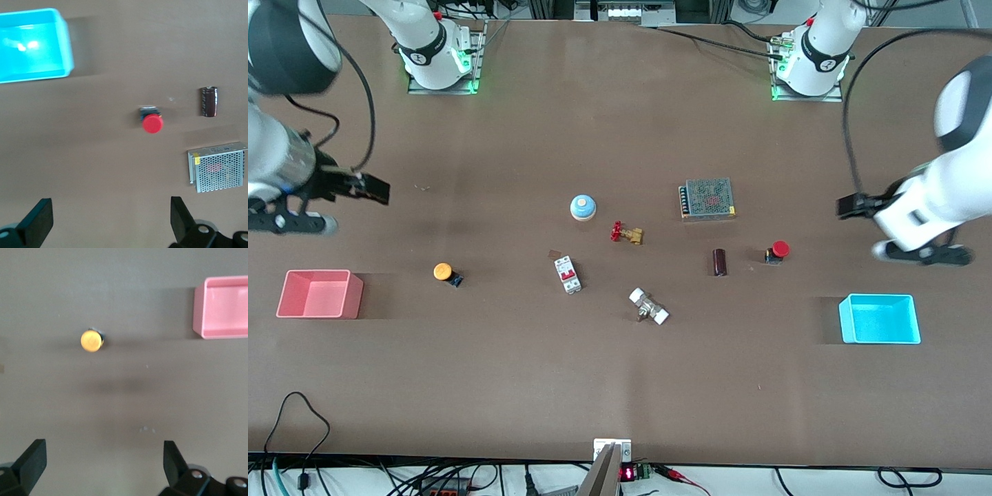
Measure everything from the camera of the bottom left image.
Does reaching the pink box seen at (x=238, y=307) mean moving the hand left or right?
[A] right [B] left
A
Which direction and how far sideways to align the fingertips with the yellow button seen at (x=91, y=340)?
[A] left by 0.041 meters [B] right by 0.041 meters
A
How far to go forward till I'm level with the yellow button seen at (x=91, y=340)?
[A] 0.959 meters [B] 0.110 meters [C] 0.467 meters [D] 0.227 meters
D
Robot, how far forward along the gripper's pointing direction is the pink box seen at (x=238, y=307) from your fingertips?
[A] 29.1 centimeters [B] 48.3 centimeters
A
